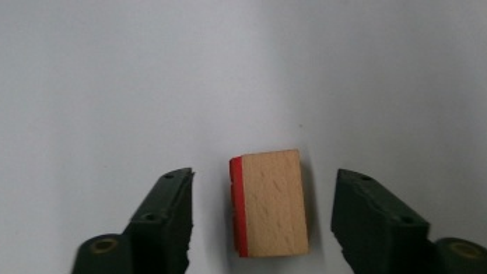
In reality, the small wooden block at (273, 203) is 24mm wide.
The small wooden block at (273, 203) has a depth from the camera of 104mm.
